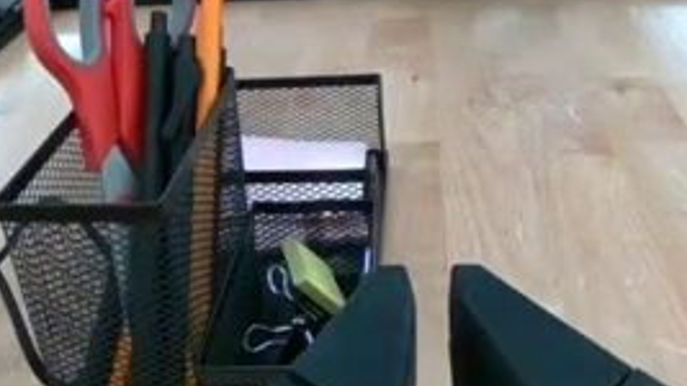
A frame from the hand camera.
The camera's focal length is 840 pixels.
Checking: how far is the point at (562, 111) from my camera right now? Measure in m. 0.496 m
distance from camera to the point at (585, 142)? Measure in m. 0.459 m
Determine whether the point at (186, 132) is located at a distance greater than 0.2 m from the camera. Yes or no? yes
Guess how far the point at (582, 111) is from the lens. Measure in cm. 49.4 cm
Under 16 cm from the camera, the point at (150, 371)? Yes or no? no
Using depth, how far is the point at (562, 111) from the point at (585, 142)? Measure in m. 0.042 m
